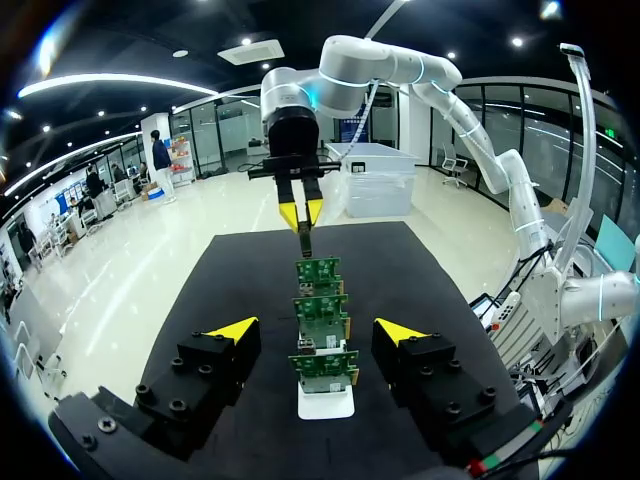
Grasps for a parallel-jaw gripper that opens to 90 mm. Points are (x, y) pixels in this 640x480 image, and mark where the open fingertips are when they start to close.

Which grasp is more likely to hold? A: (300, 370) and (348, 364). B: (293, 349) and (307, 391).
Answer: B

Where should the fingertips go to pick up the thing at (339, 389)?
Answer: [[283, 373], [363, 360]]

